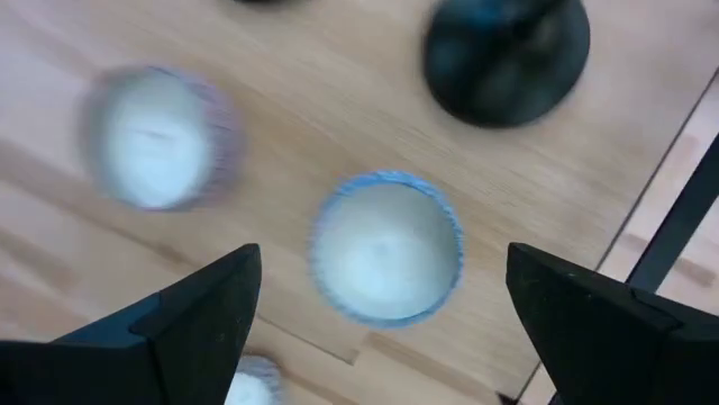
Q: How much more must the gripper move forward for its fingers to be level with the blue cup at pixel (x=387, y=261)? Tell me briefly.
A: About 0.030 m.
